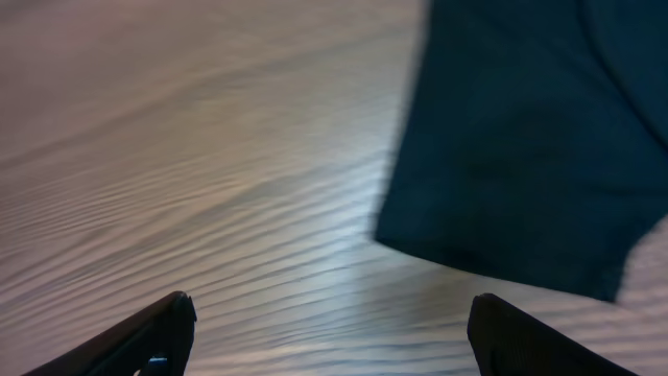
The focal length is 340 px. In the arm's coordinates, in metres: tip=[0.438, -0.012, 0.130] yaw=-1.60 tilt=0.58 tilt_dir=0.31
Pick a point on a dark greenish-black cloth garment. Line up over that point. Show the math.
Dark greenish-black cloth garment: at (527, 197)
Going straight down, the gripper lands at: (375, 260)
Offset right in the picture ≈ 0.095 m
Offset up in the picture ≈ 0.041 m
Picture right, in the arm's axes = (cos(yaw), sin(yaw)) = (cos(-1.60), sin(-1.60)) = (-0.029, -1.000)
Picture up, in the arm's axes = (-sin(yaw), cos(yaw)) = (1.000, -0.029)
Move = offset right * picture right + offset up * picture up = 0.095 * (-0.029, -1.000) + 0.041 * (1.000, -0.029) = (0.038, -0.096) m
Goal = tip + move = (0.438, -0.012) + (0.038, -0.096) = (0.476, -0.108) m
Distance to move = sqrt(0.038^2 + (-0.096)^2) = 0.103 m
Lined up already (within 0.02 m)? 0.103 >= 0.02, so no
